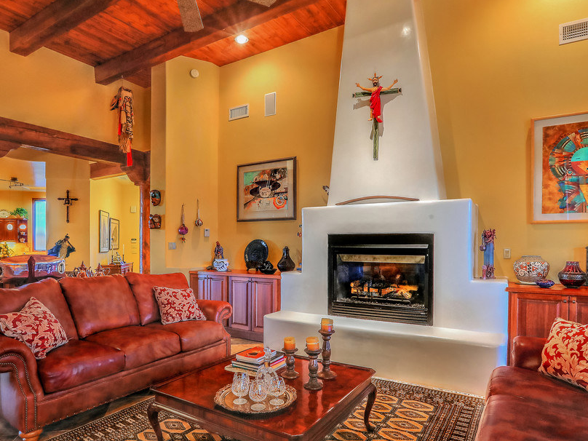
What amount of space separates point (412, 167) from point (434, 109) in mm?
810

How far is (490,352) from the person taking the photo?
3.17 metres

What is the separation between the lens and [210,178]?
240 inches

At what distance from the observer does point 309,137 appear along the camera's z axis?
535 centimetres

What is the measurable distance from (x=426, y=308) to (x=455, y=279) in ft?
1.30

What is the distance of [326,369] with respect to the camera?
95.5 inches

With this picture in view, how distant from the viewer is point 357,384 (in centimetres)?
232

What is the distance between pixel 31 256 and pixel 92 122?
2517 millimetres

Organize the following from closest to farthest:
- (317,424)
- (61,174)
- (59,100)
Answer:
1. (317,424)
2. (59,100)
3. (61,174)

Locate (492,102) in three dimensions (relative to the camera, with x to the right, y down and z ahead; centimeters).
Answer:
(209, -123, 418)

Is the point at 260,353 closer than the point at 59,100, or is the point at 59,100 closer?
the point at 260,353

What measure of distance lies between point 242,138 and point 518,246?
13.0ft

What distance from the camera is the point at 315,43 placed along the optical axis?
5.36 metres

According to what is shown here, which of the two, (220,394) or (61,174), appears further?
(61,174)

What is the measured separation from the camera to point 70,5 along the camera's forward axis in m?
4.42

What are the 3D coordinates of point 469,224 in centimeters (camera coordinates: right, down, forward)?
(164, 4, 366)

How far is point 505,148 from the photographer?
13.4 feet

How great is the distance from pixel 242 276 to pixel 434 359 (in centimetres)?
257

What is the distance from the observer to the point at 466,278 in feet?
12.0

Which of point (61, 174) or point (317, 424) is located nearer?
point (317, 424)

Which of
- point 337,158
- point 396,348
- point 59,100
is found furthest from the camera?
point 59,100

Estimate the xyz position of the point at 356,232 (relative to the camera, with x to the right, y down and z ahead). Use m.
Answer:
(0.68, 0.14, 4.23)

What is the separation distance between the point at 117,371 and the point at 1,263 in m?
5.41
